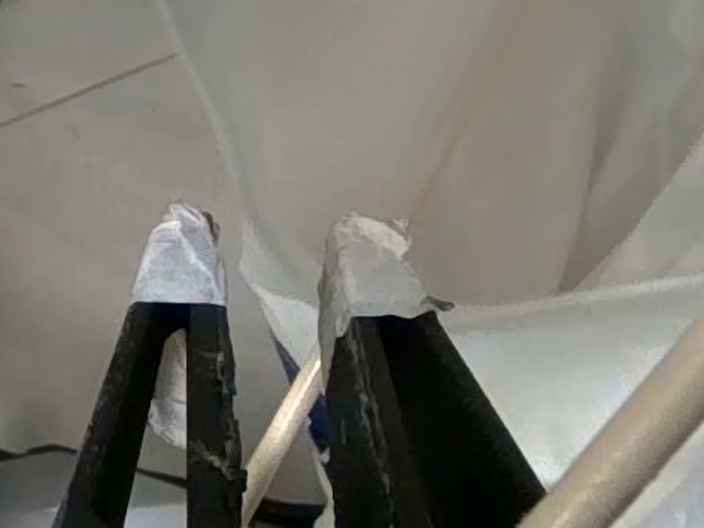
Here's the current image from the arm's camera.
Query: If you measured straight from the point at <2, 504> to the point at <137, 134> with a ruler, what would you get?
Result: ~22.9 inches
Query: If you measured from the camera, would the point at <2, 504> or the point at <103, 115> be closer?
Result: the point at <2, 504>
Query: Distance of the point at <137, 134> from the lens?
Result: ~44.1 inches
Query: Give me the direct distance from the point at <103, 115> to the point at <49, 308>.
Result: ~10.5 inches
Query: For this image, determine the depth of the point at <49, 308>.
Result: ~39.3 inches
